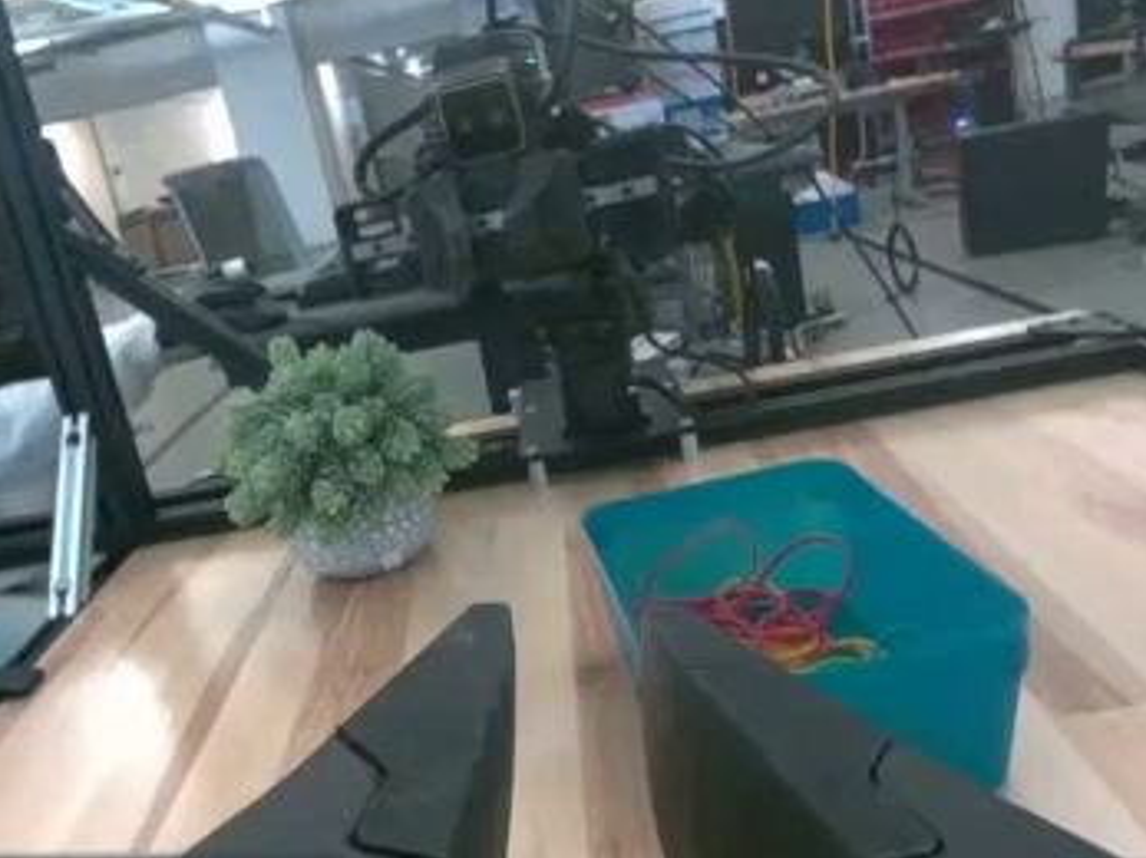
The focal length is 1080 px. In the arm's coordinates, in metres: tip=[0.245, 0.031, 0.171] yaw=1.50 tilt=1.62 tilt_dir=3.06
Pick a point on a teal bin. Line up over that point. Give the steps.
Teal bin: pixel (969, 645)
Going straight down, the gripper lands: below the picture
Gap right in the picture ~ 0.124 m
Gap up in the picture ~ 0.204 m
Picture right, in the arm's axes = (cos(yaw), sin(yaw)) = (cos(1.50), sin(1.50)) = (0.071, 0.997)
Picture up, in the arm's axes = (-sin(yaw), cos(yaw)) = (-0.997, 0.071)
Move = gap right * picture right + gap up * picture up = 0.124 * (0.071, 0.997) + 0.204 * (-0.997, 0.071) = (-0.195, 0.138) m
New position = tip + move = (0.245, 0.031) + (-0.195, 0.138) = (0.050, 0.169) m
Length of the move = sqrt((-0.195)**2 + 0.138**2) = 0.239 m
Already lined up (within 0.02 m)? 0.239 >= 0.02, so no
